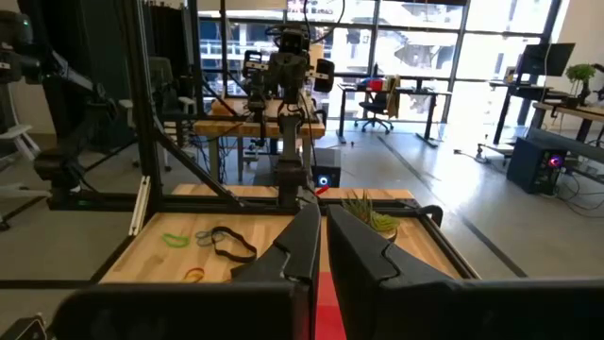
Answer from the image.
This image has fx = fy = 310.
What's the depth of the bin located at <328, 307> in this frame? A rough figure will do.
Around 0.5m.
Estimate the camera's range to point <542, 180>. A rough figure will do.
Around 3.0m.
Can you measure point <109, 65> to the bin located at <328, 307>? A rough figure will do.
Around 3.5m.
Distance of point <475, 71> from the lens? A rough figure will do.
Around 4.6m.
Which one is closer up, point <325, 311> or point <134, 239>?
Point <325, 311>.
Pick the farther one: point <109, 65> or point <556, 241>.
Point <109, 65>.
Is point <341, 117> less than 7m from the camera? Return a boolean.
True
